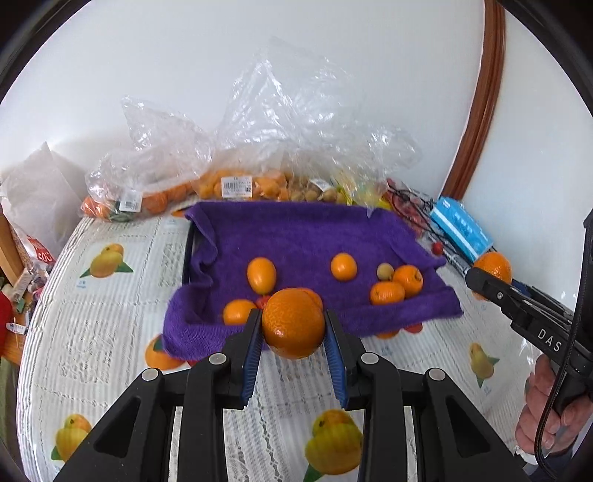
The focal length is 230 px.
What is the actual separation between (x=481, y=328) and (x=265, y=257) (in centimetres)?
36.5

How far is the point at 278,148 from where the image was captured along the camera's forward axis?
12.76 inches

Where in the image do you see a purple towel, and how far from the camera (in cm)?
(304, 237), 34.2 cm

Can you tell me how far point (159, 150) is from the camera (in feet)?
0.778

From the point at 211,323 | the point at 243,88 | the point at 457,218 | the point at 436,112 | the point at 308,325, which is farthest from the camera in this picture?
the point at 436,112

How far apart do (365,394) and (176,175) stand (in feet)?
0.979

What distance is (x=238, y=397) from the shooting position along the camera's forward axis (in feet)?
0.204

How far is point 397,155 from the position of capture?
0.311 meters

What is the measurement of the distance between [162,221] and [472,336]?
1.675ft

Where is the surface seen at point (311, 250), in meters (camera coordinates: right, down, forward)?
(0.026, -0.010, 0.322)

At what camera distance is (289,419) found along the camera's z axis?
0.159 metres

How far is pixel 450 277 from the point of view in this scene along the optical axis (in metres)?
0.339

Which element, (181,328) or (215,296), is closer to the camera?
(181,328)

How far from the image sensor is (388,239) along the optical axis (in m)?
0.369

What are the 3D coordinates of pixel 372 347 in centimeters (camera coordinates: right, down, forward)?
(8.8, 10.0, 22.7)

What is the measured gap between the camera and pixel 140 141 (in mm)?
224

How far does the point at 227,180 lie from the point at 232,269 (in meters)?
0.183

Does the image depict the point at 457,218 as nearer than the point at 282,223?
No
